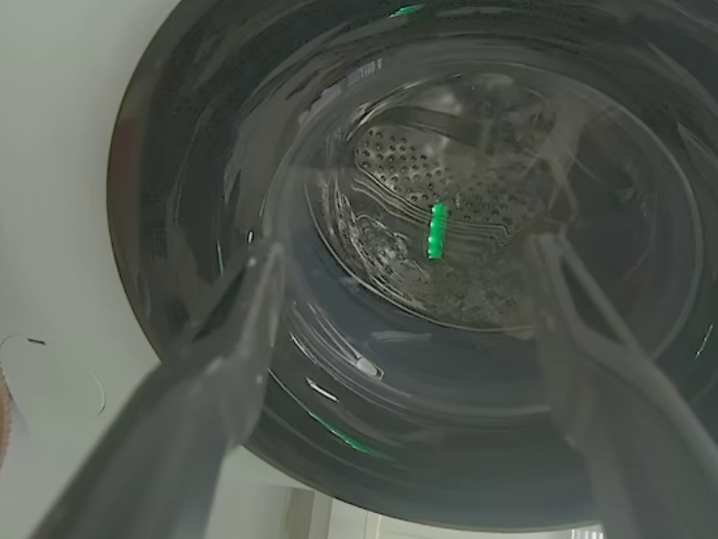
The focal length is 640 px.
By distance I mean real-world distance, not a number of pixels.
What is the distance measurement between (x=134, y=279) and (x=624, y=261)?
36.8cm

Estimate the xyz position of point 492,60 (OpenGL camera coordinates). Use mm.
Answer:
(83, 130, -382)

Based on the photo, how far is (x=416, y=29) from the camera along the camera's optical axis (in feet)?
1.180

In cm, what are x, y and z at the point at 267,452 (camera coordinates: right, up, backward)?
(-7.5, -15.1, -55.6)

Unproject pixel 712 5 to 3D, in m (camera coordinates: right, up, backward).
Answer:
(0.181, 0.135, -0.302)

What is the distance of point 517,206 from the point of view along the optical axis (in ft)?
1.564

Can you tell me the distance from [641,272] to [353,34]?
0.897 ft

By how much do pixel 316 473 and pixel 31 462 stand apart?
1.185 feet

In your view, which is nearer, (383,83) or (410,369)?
(383,83)

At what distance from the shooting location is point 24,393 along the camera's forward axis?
26.38 inches

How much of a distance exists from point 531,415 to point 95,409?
16.36 inches

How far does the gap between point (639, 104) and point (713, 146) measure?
51mm

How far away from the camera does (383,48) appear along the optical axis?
1.243 ft

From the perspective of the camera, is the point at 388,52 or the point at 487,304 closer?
the point at 388,52

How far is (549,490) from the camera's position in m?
0.519

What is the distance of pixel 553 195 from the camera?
464 millimetres

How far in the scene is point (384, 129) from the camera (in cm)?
45.3

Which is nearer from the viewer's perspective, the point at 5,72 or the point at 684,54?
the point at 684,54

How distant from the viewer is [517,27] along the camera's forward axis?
347mm

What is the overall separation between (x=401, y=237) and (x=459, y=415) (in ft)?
0.528

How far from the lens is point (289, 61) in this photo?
0.381m
